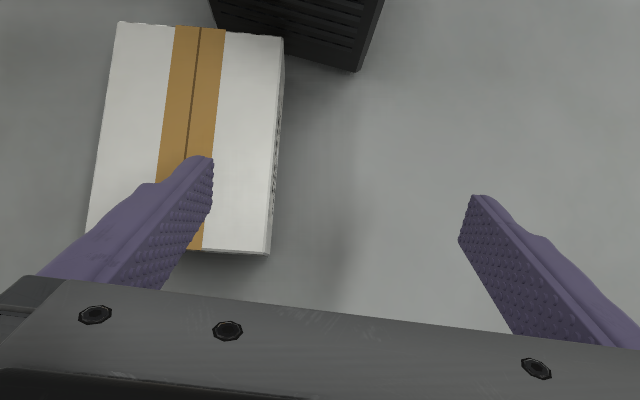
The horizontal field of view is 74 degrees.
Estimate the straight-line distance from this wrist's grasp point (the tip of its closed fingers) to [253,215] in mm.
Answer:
54

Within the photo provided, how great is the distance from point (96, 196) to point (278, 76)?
0.369ft

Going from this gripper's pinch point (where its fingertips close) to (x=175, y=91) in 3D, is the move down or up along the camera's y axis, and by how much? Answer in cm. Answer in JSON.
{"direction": "up", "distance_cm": 5.8}

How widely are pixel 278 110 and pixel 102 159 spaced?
0.313 ft

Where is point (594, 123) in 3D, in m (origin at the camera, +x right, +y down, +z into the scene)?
(0.189, -0.053, 0.291)

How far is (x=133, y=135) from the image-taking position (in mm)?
220

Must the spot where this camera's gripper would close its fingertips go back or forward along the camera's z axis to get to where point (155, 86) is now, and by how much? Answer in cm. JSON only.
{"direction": "forward", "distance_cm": 3.9}

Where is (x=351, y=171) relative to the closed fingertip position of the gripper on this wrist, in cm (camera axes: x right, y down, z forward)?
(1.2, -1.9, 9.0)

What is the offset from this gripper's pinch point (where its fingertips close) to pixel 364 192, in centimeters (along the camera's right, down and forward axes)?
(2.0, -0.5, 8.8)

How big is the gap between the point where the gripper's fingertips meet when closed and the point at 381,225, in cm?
9.2

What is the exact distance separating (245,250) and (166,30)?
12.7cm

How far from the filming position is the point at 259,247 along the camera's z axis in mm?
215

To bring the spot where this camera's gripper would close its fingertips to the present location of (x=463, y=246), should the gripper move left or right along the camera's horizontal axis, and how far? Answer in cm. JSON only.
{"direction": "right", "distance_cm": 5.3}

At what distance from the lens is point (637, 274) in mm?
276

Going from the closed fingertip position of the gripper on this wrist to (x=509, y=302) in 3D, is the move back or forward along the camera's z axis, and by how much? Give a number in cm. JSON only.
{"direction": "back", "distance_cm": 4.6}

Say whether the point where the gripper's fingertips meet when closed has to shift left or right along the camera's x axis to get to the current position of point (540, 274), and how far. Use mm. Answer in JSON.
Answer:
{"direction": "right", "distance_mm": 56}

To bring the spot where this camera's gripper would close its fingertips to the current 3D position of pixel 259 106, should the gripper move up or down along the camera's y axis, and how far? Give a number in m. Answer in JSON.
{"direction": "up", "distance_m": 0.051}

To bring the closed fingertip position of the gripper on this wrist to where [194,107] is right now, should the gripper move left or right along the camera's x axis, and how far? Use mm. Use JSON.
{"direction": "left", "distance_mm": 75}

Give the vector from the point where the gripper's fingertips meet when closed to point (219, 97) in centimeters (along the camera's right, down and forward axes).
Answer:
(-6.2, -5.5, 4.0)

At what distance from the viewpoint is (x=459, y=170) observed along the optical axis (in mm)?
280
